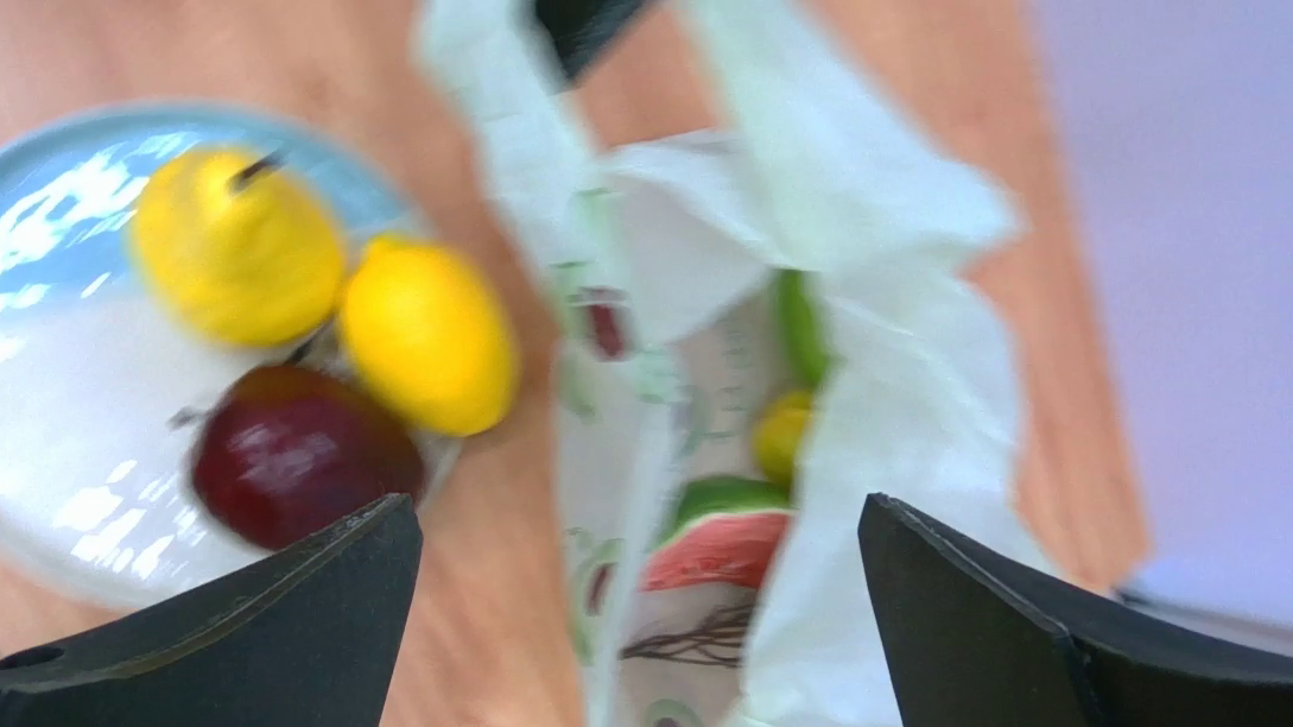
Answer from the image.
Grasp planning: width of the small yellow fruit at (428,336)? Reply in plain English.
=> I'd put it at 7.9 centimetres.
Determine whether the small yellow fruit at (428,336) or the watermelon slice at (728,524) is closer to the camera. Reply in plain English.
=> the small yellow fruit
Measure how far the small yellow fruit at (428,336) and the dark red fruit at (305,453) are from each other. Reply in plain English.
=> The distance is about 6.4 centimetres.
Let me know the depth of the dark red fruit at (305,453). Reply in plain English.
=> I'd estimate 27.4 centimetres.
